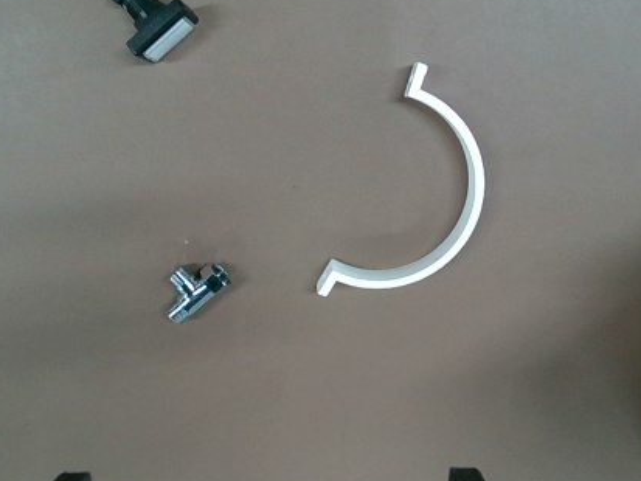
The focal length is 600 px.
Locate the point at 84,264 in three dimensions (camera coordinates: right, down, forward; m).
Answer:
(-0.195, 0.020, 0.493)

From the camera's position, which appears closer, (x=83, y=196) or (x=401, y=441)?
(x=83, y=196)

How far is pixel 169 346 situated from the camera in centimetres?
51.2

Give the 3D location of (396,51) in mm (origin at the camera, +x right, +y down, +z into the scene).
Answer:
(57, -142, 456)

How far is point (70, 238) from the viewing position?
488mm

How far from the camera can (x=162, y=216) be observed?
484 mm

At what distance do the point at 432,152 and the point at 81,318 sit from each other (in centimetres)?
32.2

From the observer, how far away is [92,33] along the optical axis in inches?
17.70

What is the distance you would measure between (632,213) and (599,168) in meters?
0.05

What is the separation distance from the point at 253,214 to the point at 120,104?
0.13 m

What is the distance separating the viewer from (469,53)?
1.500ft

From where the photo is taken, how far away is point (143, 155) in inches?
18.61

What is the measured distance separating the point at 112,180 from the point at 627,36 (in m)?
0.41

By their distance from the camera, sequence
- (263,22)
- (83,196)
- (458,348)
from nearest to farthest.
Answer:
1. (263,22)
2. (83,196)
3. (458,348)

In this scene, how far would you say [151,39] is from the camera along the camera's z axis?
0.42m

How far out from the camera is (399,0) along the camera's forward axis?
0.45m

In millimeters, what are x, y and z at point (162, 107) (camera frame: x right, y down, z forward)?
(-122, -102, 464)

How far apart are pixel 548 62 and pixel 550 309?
0.20 meters

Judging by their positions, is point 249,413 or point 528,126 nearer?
point 528,126

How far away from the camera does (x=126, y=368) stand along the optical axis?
517 millimetres

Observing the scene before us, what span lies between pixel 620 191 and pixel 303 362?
295 mm

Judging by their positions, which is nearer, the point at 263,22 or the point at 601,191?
the point at 263,22

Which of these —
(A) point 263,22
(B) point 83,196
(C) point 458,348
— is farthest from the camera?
(C) point 458,348
